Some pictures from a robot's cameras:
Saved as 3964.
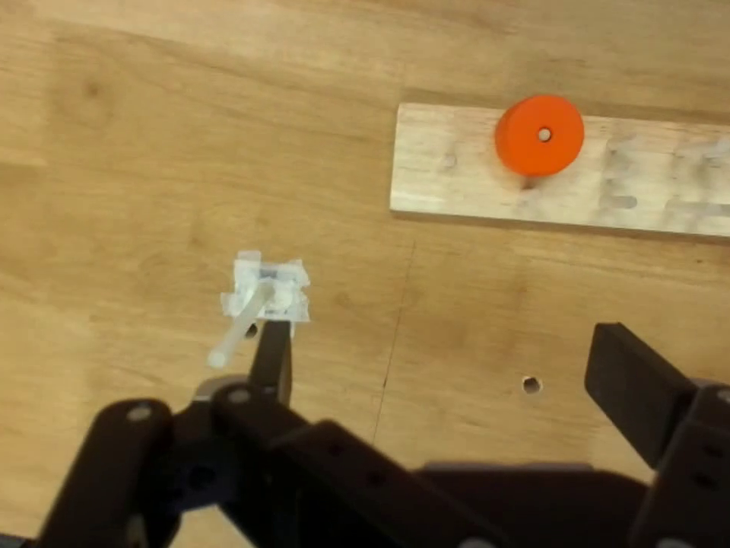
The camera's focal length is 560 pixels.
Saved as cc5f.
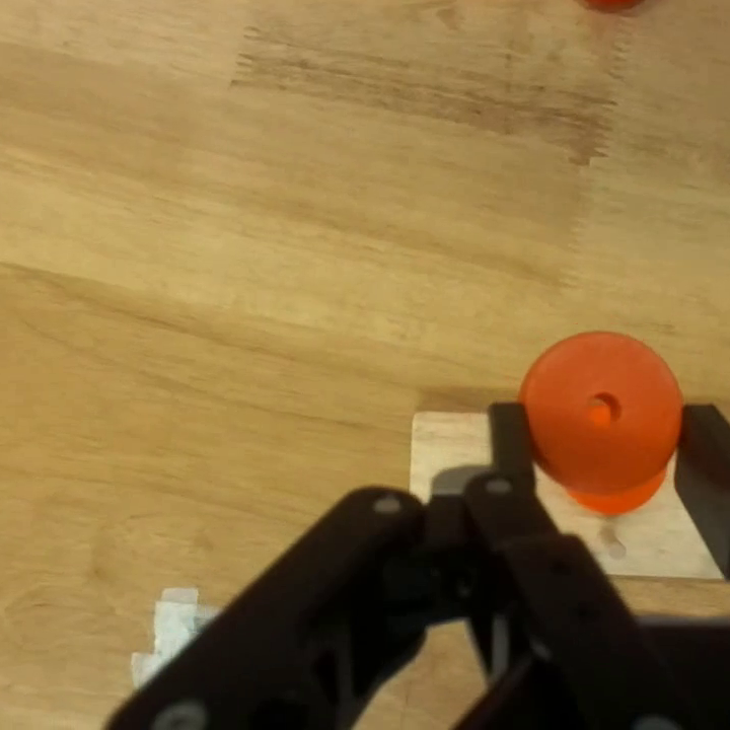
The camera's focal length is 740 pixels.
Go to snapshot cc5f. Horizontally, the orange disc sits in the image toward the right.
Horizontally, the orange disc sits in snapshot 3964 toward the right.
